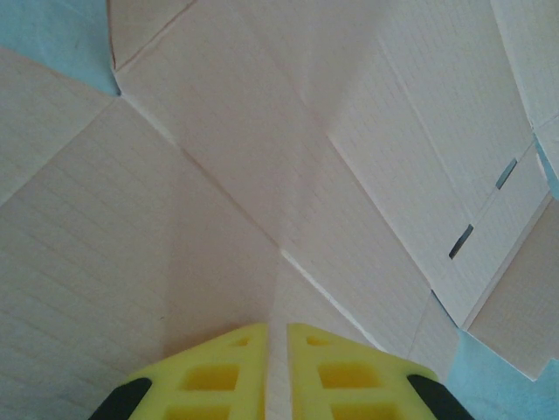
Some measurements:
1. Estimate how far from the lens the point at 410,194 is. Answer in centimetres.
Its depth is about 13.8cm.
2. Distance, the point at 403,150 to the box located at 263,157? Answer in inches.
roughly 2.6in
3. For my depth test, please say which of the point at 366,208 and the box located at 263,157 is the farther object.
The point at 366,208 is deeper.
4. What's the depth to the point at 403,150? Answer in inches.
Maybe 5.2in.
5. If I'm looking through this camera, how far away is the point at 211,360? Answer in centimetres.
Approximately 7.0cm.
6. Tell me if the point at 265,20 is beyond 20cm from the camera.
no
